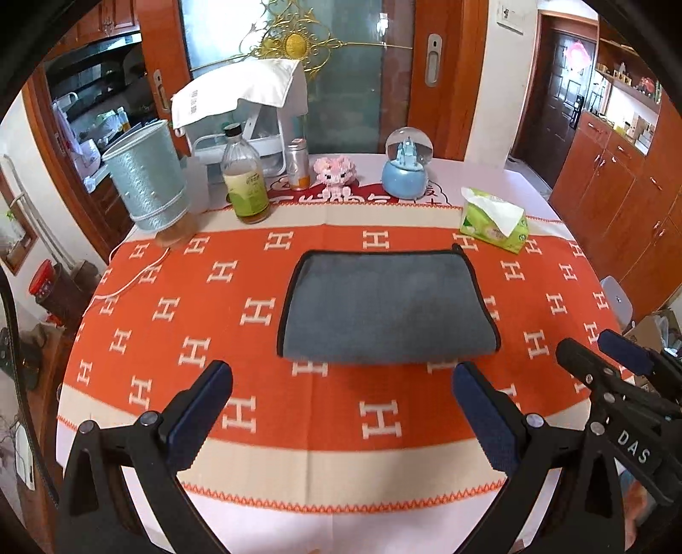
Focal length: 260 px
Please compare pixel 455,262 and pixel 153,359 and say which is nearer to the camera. Pixel 153,359
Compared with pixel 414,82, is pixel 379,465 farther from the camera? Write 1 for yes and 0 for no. 0
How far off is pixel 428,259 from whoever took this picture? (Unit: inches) Approx. 16.3 inches
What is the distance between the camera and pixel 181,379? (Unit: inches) Approx. 12.1 inches
